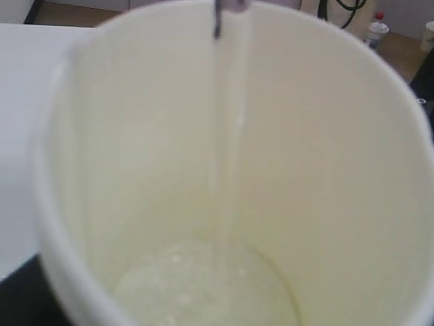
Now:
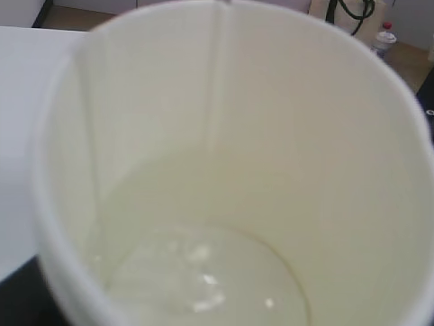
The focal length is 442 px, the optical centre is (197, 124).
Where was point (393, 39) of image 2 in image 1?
[386, 29]
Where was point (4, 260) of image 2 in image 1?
out of view
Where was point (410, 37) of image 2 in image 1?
[402, 27]
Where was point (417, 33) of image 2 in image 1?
[409, 23]
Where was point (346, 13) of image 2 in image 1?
[338, 4]
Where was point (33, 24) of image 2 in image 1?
[25, 20]
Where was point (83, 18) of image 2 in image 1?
[75, 14]
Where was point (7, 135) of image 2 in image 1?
out of view
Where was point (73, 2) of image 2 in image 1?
out of view
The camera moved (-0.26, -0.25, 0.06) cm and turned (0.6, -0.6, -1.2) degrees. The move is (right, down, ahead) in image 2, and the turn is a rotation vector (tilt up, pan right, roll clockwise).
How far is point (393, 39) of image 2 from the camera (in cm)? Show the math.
In image 1: (386, 29)
Lens distortion: small
Corrected for the turn = (386, 29) rotated by (-0.6, 0.6, 1.2) degrees = (393, 37)
Shift in y = 37 − 39 = -2 px, too small to triangulate
Depth ≈ 192.2 cm
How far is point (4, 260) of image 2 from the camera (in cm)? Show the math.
In image 1: out of view, so can't triangulate
Depth ≈ 24.5 cm
